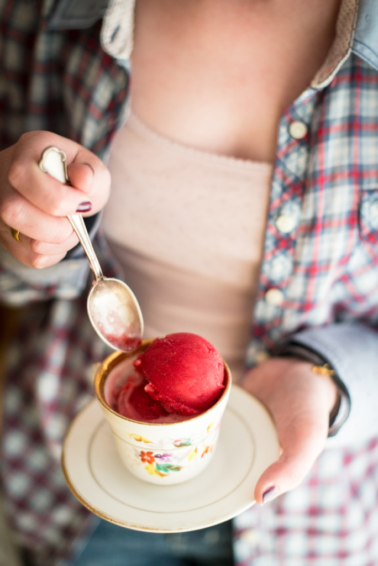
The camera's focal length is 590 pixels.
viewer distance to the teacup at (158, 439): 33.9 cm.
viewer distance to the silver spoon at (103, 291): 37.5 cm.
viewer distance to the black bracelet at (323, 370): 43.2 cm.
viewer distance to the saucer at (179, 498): 36.0 cm.
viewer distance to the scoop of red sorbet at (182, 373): 35.2 cm.
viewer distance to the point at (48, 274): 48.0 cm.
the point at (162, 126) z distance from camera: 47.2 cm.
